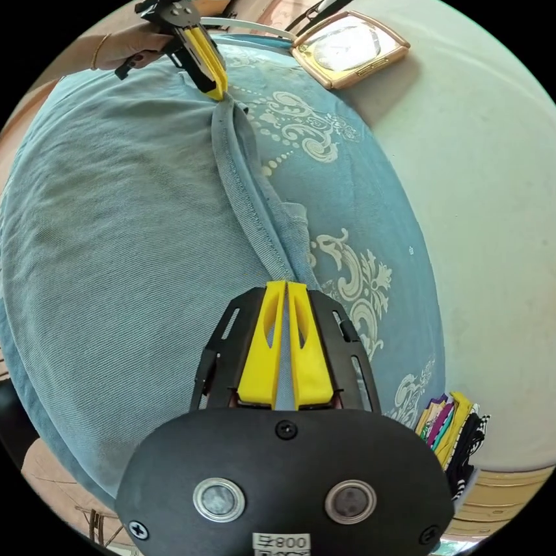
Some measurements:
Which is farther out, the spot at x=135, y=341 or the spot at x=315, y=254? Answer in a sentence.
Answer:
The spot at x=315, y=254 is the farther one.
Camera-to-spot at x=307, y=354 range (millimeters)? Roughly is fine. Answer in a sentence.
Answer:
That's 73 millimetres.
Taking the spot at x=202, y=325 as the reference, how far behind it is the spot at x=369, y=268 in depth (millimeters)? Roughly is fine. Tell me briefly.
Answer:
136 millimetres, approximately.
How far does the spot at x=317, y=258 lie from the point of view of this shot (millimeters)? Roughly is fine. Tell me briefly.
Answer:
About 257 millimetres.
